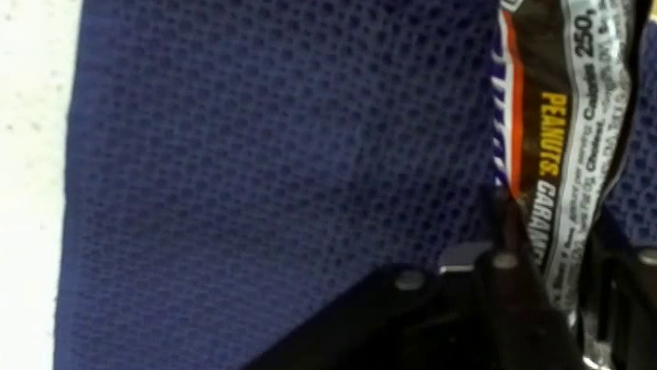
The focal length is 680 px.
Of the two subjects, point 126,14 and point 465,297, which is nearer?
point 465,297

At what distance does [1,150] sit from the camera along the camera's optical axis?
0.705ft

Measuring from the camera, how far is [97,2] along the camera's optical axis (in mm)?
184

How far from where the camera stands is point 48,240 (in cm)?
22.8

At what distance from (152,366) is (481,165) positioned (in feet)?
0.44

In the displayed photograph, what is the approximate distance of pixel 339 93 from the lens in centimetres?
18.4

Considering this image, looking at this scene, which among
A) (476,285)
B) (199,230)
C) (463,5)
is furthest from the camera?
(199,230)

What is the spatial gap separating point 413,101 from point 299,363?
9.7cm

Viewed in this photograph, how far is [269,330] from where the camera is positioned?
0.753ft

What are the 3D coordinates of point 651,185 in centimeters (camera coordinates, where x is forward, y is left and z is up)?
(17.9, -9.0, 0.0)

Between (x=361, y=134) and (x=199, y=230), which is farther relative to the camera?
(x=199, y=230)

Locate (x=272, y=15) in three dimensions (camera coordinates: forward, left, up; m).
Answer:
(0.177, 0.014, 0.044)

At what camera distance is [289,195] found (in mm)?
202

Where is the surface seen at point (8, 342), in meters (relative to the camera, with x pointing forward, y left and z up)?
(0.253, 0.109, -0.054)

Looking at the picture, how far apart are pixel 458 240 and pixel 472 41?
2.42 inches

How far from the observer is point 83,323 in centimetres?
23.9

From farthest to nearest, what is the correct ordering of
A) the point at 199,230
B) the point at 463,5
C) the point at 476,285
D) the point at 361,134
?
1. the point at 199,230
2. the point at 361,134
3. the point at 463,5
4. the point at 476,285

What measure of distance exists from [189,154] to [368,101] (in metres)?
0.06

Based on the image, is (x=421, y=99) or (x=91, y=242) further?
(x=91, y=242)

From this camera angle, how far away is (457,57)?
0.566 ft

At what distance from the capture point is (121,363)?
0.24m

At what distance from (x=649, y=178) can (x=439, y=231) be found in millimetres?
62
